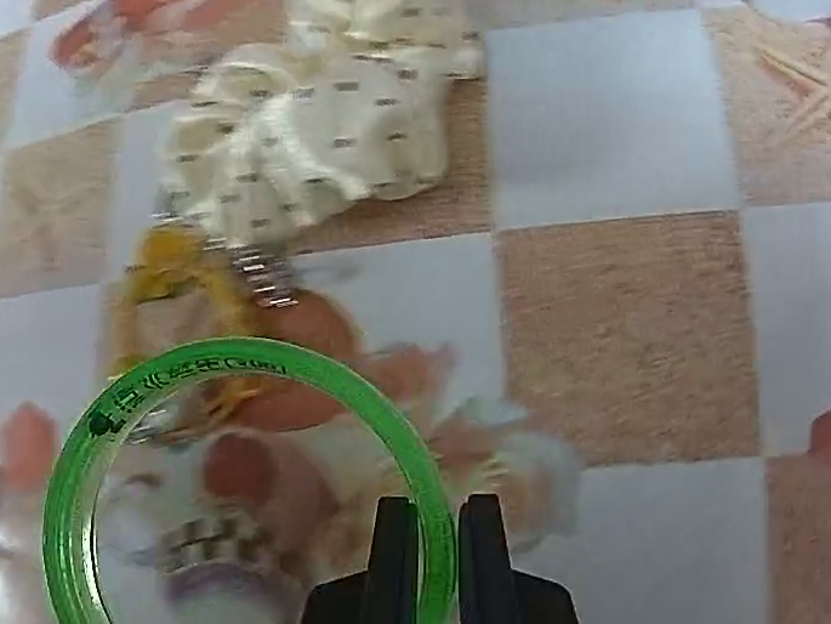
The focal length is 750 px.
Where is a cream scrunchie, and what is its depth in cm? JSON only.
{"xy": [325, 120], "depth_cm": 17.4}
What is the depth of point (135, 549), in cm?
21.4
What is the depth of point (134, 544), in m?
0.214
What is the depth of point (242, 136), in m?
0.185
